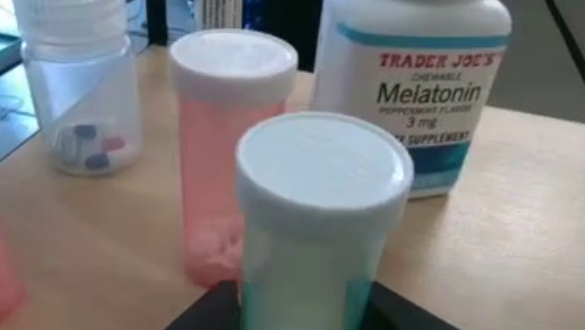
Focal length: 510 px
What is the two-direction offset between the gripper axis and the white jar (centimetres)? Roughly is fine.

3 cm right; 5 cm up

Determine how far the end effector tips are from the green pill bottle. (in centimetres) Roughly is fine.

about 3 cm

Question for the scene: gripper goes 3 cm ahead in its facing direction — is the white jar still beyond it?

yes

